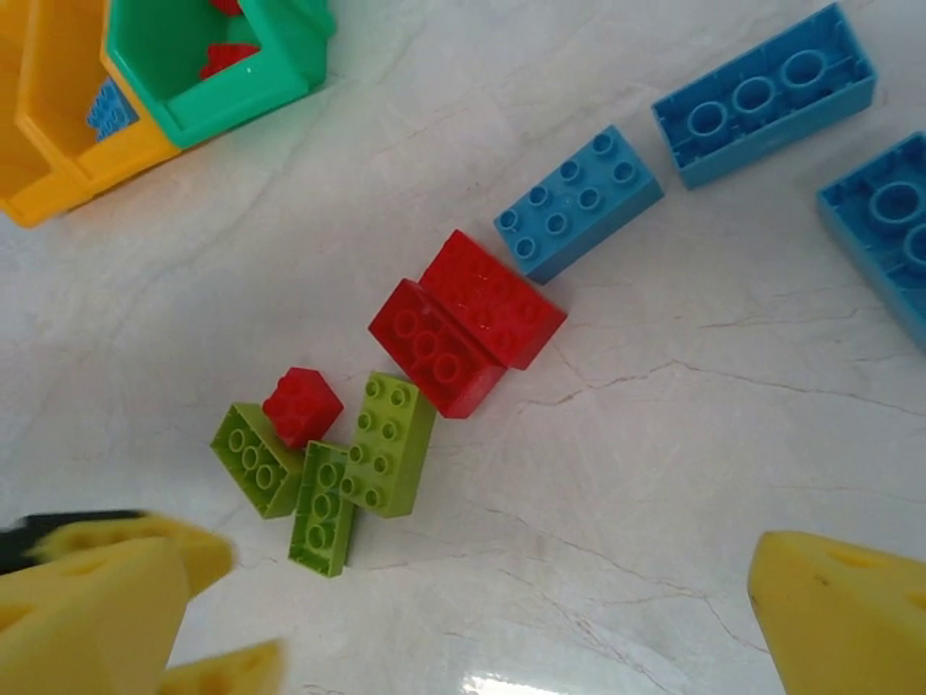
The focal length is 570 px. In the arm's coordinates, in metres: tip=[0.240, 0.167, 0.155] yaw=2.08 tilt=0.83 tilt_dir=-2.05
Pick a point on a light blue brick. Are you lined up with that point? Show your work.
Light blue brick: at (873, 209)
Where the gripper would land if lowered vertically: (664, 507)
Offset right in the picture ≈ 0.075 m
Offset up in the picture ≈ 0.092 m
Picture right, in the arm's axes = (cos(yaw), sin(yaw)) = (cos(2.08), sin(2.08)) = (-0.487, 0.873)
Picture up, in the arm's axes = (-sin(yaw), cos(yaw)) = (-0.873, -0.487)
Move = offset right × picture right + offset up × picture up = 0.075 × (-0.487, 0.873) + 0.092 × (-0.873, -0.487) = (-0.117, 0.021) m
New position = tip + move = (0.240, 0.167) + (-0.117, 0.021) = (0.123, 0.188) m
Length of the move = √((-0.117)² + 0.021²) = 0.119 m
Lined up (within 0.02 m)? 0.119 ≥ 0.02, so no
